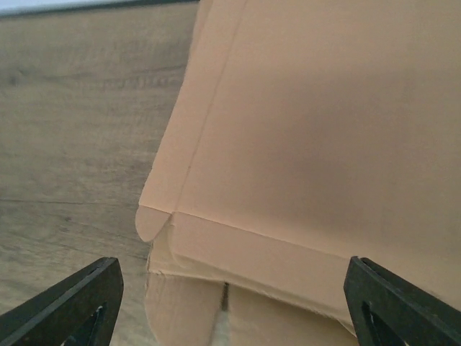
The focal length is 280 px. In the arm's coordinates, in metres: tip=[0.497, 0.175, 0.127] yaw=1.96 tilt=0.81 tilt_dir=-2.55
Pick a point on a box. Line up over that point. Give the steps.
Box: at (310, 154)
Going straight down, the gripper lands at: (260, 275)
Offset right in the image ≈ 0.035 m
Offset up in the image ≈ 0.074 m
Image right, in the arm's axes = (cos(yaw), sin(yaw)) = (cos(1.96), sin(1.96)) = (-0.379, 0.925)
Image up, in the arm's axes = (-sin(yaw), cos(yaw)) = (-0.925, -0.379)
Move = offset right * image right + offset up * image up = 0.035 * (-0.379, 0.925) + 0.074 * (-0.925, -0.379) = (-0.082, 0.004) m
New position = tip + move = (0.497, 0.175) + (-0.082, 0.004) = (0.415, 0.179) m
Distance to move = sqrt((-0.082)^2 + 0.004^2) = 0.082 m
Lined up to begin with (within 0.02 m)? 0.082 >= 0.02, so no
